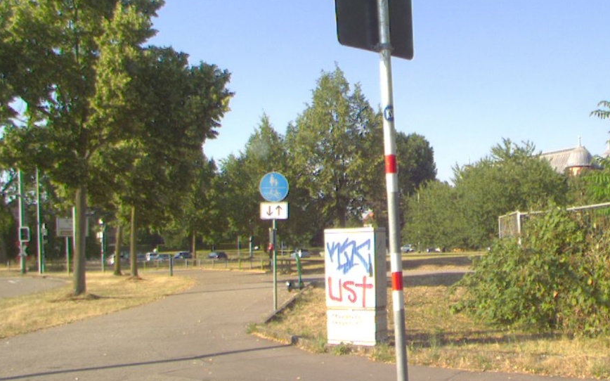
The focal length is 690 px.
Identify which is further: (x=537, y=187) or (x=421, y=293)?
(x=537, y=187)

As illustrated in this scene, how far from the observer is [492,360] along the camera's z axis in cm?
737

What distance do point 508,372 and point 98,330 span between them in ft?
27.4

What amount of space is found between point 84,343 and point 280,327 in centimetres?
303

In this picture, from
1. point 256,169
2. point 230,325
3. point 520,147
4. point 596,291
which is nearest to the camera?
point 596,291

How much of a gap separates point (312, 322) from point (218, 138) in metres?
8.47

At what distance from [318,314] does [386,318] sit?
16.2 feet

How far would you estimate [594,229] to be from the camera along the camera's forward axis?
1020 centimetres

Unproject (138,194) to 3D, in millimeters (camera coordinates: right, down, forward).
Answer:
(-6385, 205, 28437)

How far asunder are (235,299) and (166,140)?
14.3ft

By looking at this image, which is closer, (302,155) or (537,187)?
(302,155)

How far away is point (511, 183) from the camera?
63747 millimetres

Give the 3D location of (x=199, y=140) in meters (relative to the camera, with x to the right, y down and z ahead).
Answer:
(-2.63, -1.21, 18.62)

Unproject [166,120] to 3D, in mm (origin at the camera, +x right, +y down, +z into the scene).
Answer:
(-3575, -1746, 19472)

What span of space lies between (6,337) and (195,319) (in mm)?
3220

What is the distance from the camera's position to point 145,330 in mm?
12600

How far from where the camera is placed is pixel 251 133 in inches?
1713

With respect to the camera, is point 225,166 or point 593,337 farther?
point 225,166

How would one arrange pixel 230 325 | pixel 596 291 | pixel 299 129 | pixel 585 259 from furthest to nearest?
pixel 299 129, pixel 230 325, pixel 585 259, pixel 596 291

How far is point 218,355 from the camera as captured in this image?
30.7 ft

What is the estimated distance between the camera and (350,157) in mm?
30512

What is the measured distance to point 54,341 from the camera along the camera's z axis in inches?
463

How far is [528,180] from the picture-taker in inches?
2254
